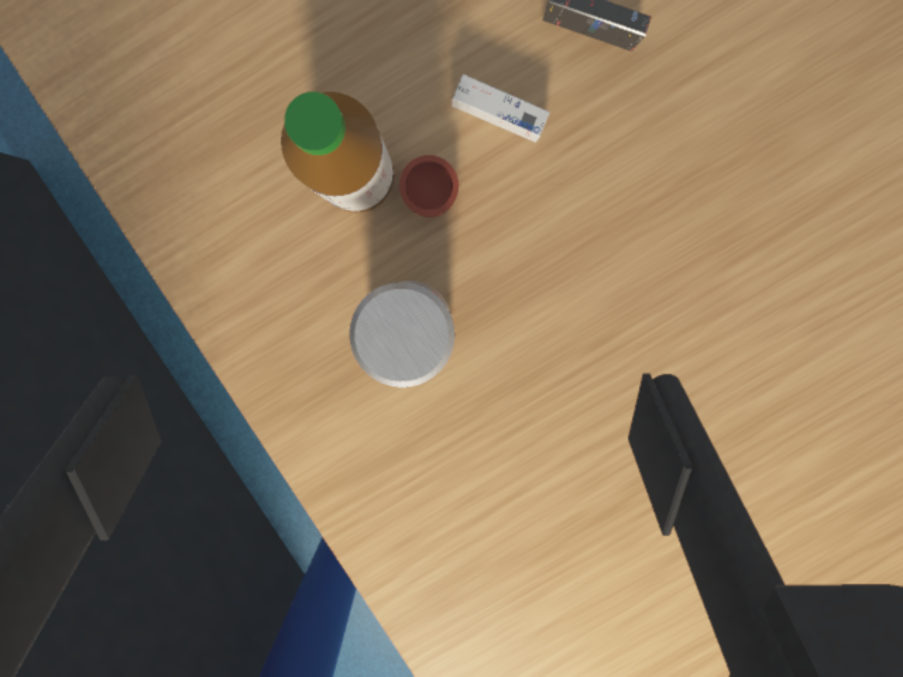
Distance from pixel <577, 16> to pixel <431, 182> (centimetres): 16.2
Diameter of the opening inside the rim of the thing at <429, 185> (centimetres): 3.7
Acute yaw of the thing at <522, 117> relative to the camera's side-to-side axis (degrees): 22
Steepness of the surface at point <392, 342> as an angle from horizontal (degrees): 0
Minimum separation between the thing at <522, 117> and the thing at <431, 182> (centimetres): 4.4
